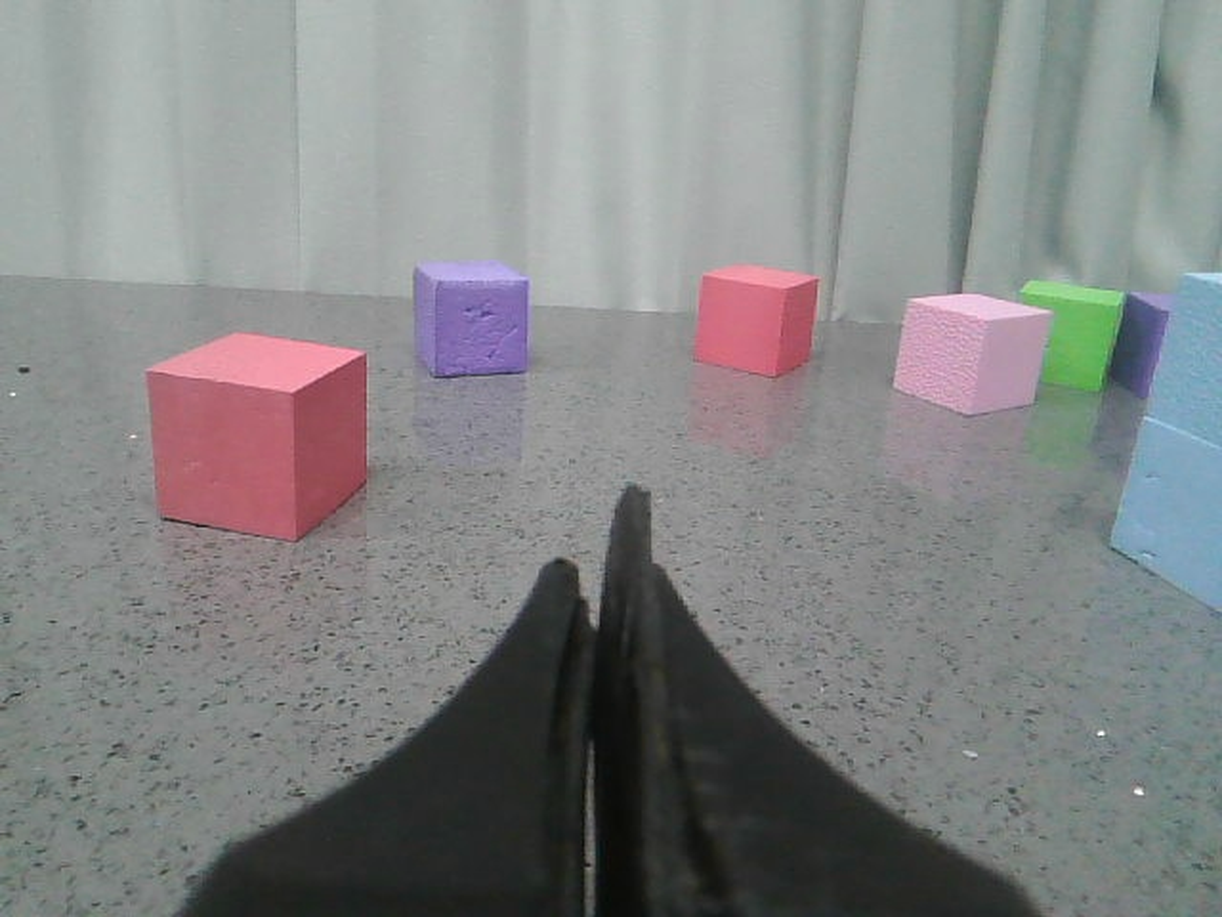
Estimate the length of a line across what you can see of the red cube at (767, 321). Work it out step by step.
True size ~ 8.0 cm
Edges: (699, 313), (813, 327)
Size in pixels = sqrt((813 - 699)**2 + (327 - 313)**2) = 115 px
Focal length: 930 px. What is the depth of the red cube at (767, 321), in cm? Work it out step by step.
Depth = focal length * true size / size in pixels = 930 * 8.0 / 115 = 64.7 cm
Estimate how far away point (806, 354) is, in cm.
66.0
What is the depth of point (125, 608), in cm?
31.2
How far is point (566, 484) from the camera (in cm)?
43.1
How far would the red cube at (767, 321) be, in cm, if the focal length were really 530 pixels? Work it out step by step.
Depth = focal length * true size / size in pixels = 530 * 8.0 / 115 = 36.9 cm
